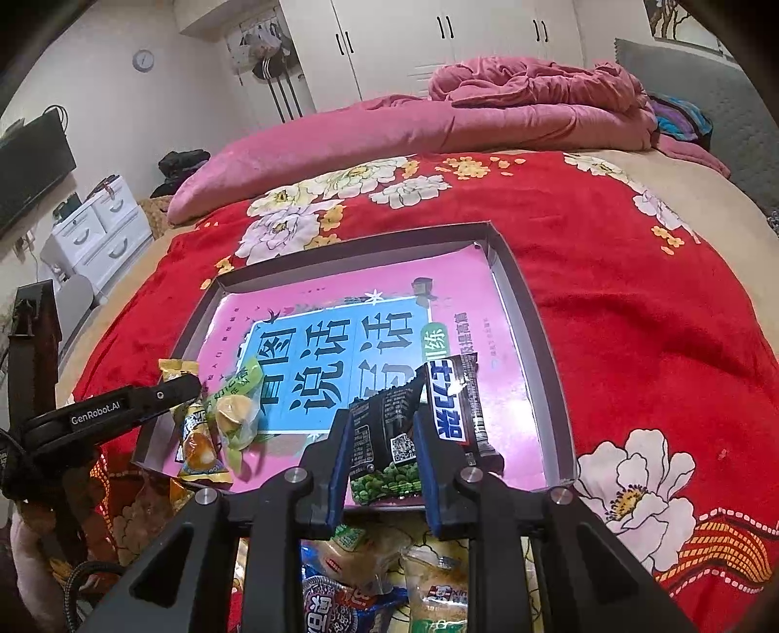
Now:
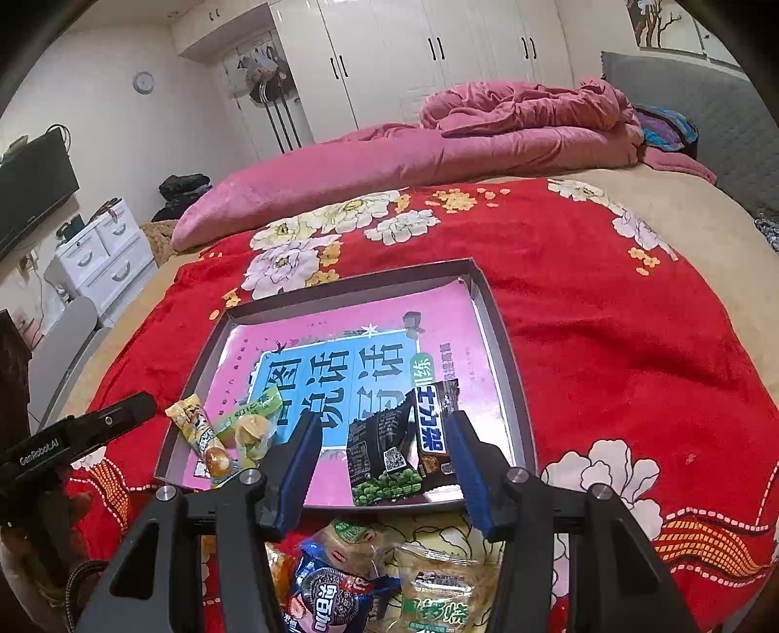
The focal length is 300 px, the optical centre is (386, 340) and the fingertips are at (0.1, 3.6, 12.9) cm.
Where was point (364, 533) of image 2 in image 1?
[364, 537]
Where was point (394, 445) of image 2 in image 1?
[404, 431]
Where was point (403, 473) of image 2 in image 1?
[414, 466]
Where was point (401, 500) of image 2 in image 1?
[411, 498]
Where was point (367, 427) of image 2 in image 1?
[371, 408]
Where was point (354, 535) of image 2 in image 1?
[353, 540]
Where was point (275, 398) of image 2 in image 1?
[253, 372]
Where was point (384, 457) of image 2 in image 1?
[391, 445]
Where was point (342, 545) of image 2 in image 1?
[337, 552]
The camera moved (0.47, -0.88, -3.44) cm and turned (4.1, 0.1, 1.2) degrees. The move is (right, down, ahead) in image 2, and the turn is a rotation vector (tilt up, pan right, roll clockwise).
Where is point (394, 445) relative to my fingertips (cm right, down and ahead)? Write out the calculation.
Match in image 1: (404, 431)
Lens distortion: small
Without the rotation = (404, 431) rotated by (-4.1, -0.1, -1.2) degrees = (406, 455)
Parallax in x = 406 − 394 = 12 px
Pixels from centre = 406 − 386 = 20 px
Depth = (focal length × move right − pixels from centre × move ahead) / parallax = (300 × 0.47 − 20 × (-3.44)) / 12 = (141 − (-68.8)) / 12 = 209.8 / 12 = 17.5 cm
Right of the camera ≈ 0.5 cm
Down from the camera ≈ 6.4 cm
Offset = (right, down, depth) − fingertips = (0.5, 6.4, 17.5) − (0.1, 3.6, 12.9) = (0.4, 2.8, 4.6) cm
Is that point where the fingertips would close? no
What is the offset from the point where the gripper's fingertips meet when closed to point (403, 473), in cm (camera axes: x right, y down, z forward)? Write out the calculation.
Match in image 1: (414, 466)
Lens distortion: too large to triangulate
Depth ≈ 16.5 cm
Right of the camera ≈ 1.0 cm
Down from the camera ≈ 7.9 cm
Offset = (right, down, depth) − fingertips = (1.0, 7.9, 16.5) − (0.1, 3.6, 12.9) = (0.9, 4.3, 3.6) cm
Is that point where the fingertips would close? no
